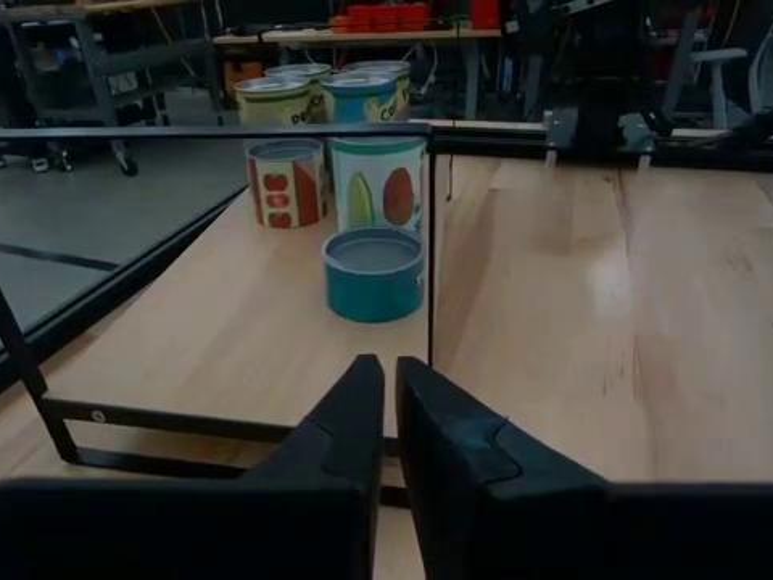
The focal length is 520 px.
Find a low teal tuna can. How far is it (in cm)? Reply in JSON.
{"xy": [372, 276], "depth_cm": 29.9}
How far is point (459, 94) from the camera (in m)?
3.452
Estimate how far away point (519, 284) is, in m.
0.425
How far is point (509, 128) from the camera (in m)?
0.770
